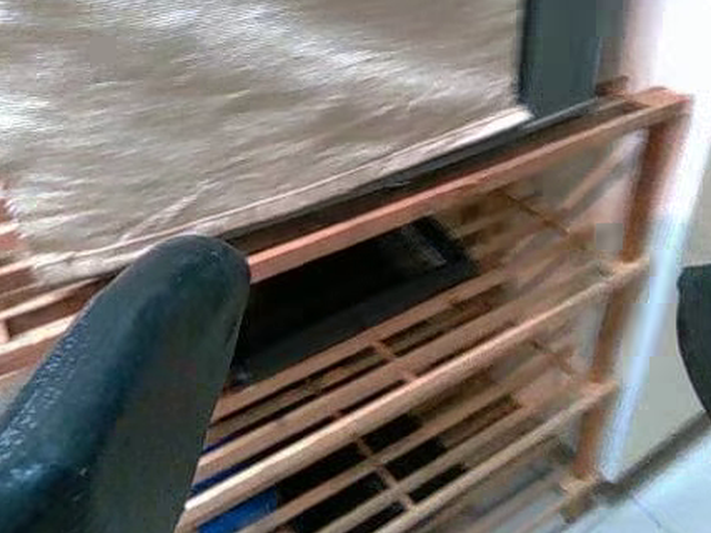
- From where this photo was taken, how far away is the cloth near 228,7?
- Roughly 0.319 m.
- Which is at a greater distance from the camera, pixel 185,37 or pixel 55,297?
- The more distant is pixel 55,297.
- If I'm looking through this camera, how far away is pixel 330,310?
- It's 0.584 m away.
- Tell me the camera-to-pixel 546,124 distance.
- Close to 0.479 m.
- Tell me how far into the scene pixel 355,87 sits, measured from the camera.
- Maybe 0.373 m.
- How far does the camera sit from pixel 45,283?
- Estimated at 0.362 m.
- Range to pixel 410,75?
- That's 0.388 m.
